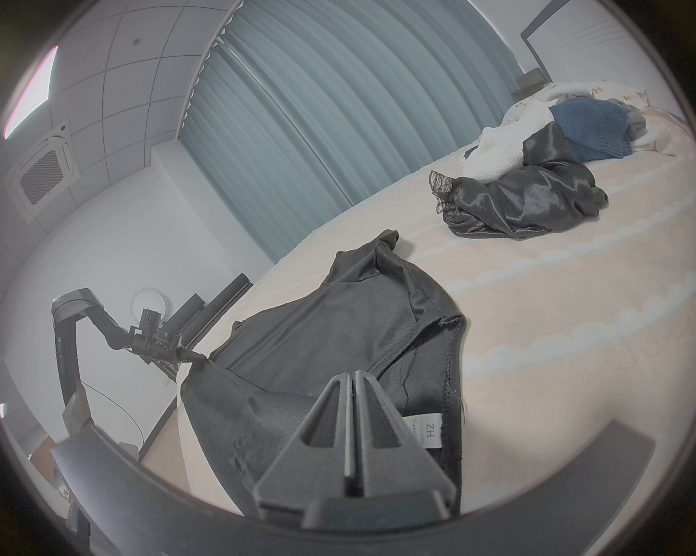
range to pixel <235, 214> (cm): 233.0
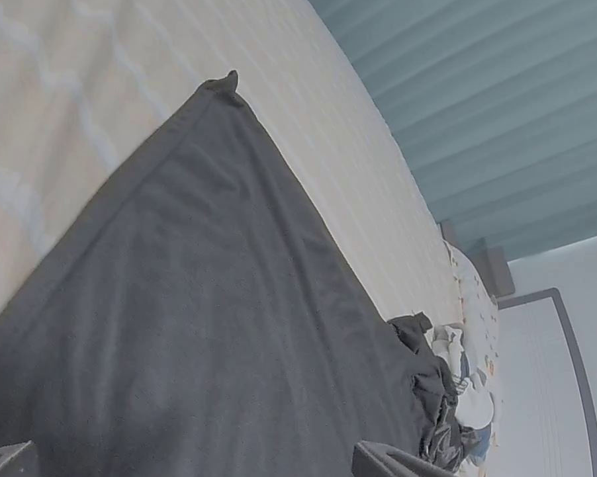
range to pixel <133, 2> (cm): 26.2
